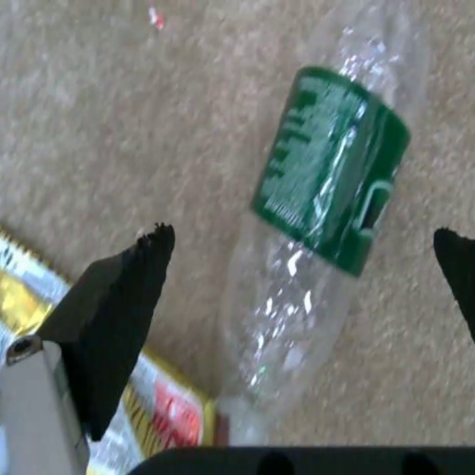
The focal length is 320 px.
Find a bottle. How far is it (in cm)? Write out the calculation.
Pixel: (357, 94)
Endpoints: (253, 198), (372, 240)
Span in the image = √((372 − 253)² + (240 − 198)²) = 126 px
True span ≈ 5.5 cm
Depth = focal length × true span / span in the image = 320 × 5.5 / 126 = 14.0 cm
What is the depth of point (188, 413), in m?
0.156
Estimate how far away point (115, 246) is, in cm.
20.1
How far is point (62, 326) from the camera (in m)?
0.074
